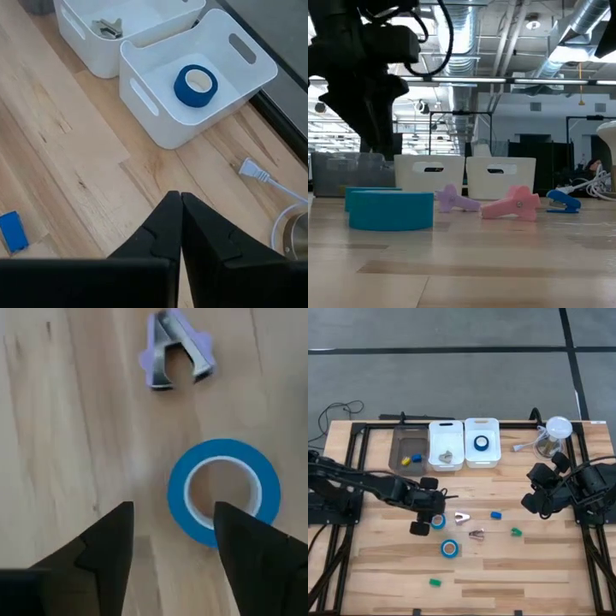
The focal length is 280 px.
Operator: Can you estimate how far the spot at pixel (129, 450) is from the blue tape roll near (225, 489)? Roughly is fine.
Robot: Approximately 7 cm.
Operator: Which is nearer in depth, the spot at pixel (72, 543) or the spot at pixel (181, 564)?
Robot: Pretty sure it's the spot at pixel (72, 543).
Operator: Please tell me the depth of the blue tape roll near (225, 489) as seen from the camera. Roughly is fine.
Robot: The blue tape roll near (225, 489) sits about 18 cm away.
